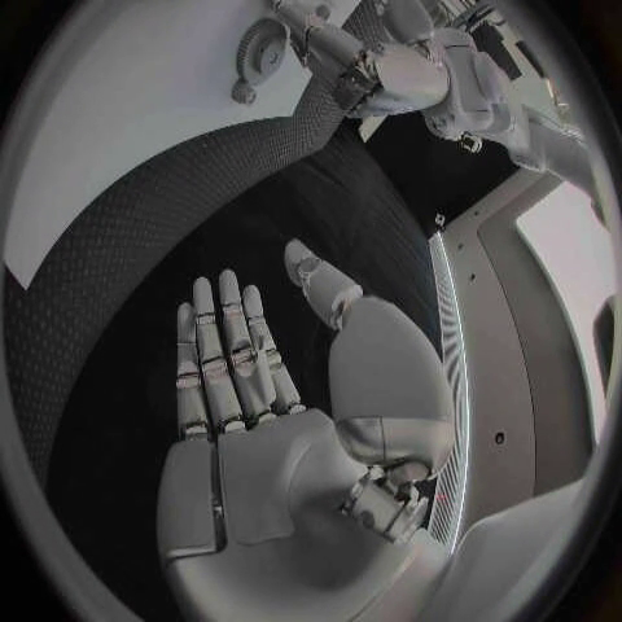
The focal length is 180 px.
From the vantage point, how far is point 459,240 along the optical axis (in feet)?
5.845

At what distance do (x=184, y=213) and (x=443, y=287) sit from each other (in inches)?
100.61

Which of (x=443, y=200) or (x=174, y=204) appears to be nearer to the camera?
(x=174, y=204)

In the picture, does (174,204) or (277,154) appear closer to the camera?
(174,204)

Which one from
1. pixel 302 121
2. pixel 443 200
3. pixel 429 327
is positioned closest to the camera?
pixel 302 121

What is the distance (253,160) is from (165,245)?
7.32 inches

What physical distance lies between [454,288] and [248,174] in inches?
93.62

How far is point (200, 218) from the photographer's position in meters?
0.227

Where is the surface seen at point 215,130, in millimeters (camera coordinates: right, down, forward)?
(-100, -160, 137)

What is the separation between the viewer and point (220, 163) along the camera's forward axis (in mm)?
188

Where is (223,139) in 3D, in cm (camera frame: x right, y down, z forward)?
(-10.1, -16.8, 15.9)

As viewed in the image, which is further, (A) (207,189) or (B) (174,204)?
(A) (207,189)

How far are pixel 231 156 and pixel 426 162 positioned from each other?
9.057 ft

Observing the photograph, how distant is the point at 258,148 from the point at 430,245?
2938mm

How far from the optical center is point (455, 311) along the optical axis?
5.200ft

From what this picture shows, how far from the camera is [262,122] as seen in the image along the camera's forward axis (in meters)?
0.196

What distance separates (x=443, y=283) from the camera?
1.858 meters

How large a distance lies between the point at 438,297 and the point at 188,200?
8.203 ft

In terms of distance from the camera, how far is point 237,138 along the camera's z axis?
180 millimetres

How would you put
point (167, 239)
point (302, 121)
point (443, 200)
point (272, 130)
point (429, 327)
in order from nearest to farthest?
point (167, 239) → point (272, 130) → point (302, 121) → point (429, 327) → point (443, 200)

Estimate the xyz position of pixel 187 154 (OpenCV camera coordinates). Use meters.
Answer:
(-0.124, -0.130, 0.128)

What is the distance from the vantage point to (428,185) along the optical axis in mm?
1911

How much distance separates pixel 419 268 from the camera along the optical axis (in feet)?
5.586
